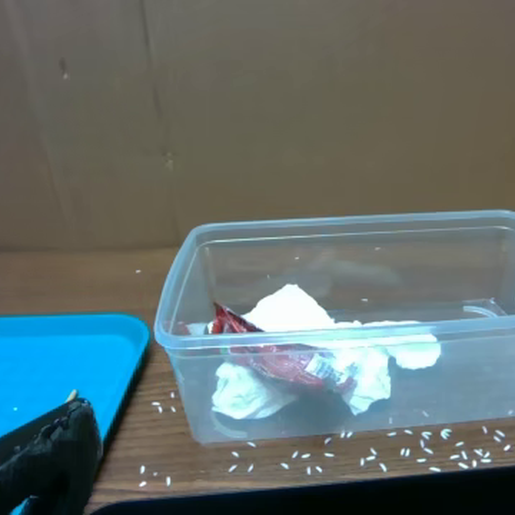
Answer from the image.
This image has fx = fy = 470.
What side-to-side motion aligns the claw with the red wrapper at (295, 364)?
0.015 m left, more or less.
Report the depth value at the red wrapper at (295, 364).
Estimated at 0.294 m.
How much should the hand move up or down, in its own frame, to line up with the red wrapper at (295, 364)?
It's 0.113 m down.
